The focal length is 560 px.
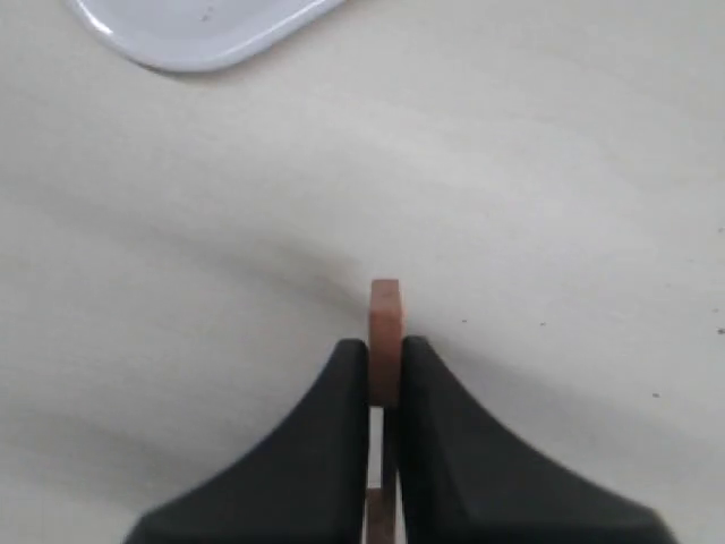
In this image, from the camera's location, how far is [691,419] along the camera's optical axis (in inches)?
6.74

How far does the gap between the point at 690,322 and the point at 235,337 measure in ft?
0.44

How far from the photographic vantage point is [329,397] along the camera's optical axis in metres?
0.09

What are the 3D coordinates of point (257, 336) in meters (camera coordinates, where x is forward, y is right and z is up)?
(0.157, -0.029, -0.024)

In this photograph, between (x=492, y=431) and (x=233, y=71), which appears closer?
(x=492, y=431)

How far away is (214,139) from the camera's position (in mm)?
149

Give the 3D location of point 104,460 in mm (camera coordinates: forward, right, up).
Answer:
(158, -72, -59)

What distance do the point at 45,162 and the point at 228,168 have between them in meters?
0.05

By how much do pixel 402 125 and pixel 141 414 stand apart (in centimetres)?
10.8

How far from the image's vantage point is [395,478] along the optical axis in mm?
118

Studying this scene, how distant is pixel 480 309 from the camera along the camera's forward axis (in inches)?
6.35

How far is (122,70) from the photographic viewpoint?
0.14m

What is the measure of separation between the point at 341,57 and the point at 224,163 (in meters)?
0.04

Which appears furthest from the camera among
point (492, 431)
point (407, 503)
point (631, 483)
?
point (631, 483)

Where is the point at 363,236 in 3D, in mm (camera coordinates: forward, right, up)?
(156, 0, 4)

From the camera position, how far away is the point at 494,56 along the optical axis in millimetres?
152

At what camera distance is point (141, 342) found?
15.4 cm

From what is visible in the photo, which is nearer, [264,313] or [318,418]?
[318,418]

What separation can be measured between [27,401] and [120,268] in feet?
0.15

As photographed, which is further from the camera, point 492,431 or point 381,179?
point 381,179

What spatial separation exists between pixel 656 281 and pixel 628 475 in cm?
6.0

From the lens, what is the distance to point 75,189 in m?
0.15

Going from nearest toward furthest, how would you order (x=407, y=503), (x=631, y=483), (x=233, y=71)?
(x=407, y=503) → (x=233, y=71) → (x=631, y=483)
